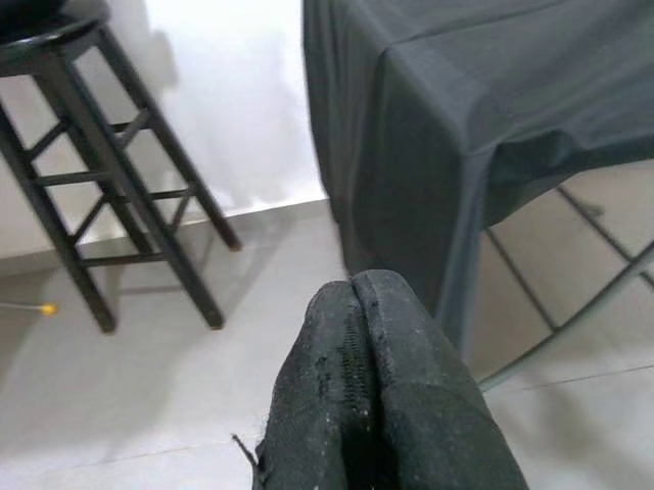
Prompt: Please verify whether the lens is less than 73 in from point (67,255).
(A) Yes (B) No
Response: (A) Yes

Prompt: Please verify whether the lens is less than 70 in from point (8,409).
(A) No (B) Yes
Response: (B) Yes

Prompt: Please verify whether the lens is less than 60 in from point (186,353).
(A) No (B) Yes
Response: (B) Yes

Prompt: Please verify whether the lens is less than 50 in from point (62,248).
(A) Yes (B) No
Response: (A) Yes

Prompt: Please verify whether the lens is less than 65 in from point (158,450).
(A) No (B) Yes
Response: (B) Yes

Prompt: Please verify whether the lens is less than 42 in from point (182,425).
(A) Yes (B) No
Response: (A) Yes

